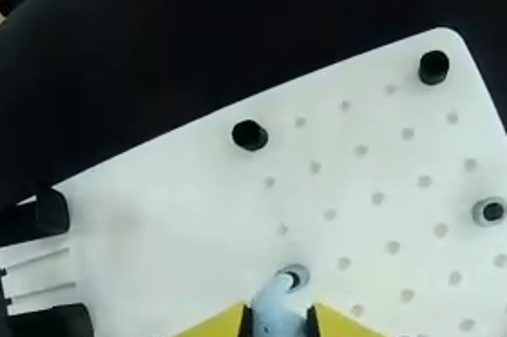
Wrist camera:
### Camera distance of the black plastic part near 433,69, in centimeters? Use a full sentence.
Seen from the camera, the black plastic part near 433,69 lies at a depth of 14.2 cm.

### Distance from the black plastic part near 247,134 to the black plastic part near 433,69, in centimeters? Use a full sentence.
As the crow flies, the black plastic part near 433,69 to the black plastic part near 247,134 is 8.0 cm.

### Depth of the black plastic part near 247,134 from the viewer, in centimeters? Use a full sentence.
The black plastic part near 247,134 is at a depth of 15.5 cm.

